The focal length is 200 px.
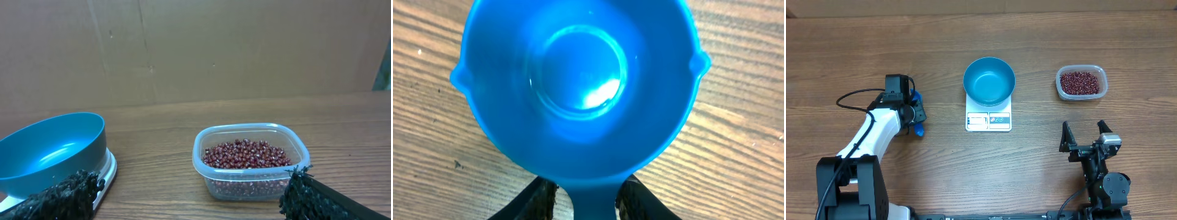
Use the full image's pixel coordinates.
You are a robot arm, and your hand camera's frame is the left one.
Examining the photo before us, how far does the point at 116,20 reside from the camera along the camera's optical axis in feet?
1.815

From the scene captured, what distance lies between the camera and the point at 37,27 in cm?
57.2

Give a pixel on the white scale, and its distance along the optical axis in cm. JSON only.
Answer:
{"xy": [107, 173], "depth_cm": 33.9}

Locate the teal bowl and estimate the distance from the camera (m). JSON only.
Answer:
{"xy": [52, 150], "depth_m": 0.369}

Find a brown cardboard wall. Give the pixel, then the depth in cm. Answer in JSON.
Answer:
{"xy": [214, 50], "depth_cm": 57.2}

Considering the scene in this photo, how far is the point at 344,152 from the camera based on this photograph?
1.192 ft

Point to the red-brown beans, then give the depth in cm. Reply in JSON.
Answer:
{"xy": [244, 152], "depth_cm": 31.2}

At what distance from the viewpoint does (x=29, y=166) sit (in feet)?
1.099

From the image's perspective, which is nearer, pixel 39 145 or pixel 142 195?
pixel 142 195

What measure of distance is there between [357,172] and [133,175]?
14.91 inches

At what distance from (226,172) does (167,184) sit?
12.9 centimetres

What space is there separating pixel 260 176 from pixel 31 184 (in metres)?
0.286

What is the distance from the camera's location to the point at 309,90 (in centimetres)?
60.5

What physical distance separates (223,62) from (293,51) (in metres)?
0.200

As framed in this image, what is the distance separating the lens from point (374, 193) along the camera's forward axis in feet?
0.931

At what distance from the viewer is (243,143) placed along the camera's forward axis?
0.332 metres

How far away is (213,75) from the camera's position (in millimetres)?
603

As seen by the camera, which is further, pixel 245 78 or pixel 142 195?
pixel 245 78

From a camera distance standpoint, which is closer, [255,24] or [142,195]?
[142,195]

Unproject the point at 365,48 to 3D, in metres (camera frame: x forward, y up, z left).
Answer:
(0.546, 0.167, -0.477)

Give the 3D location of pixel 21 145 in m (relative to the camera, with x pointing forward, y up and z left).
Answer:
(0.338, -0.062, 0.297)

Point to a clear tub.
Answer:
(202,164)
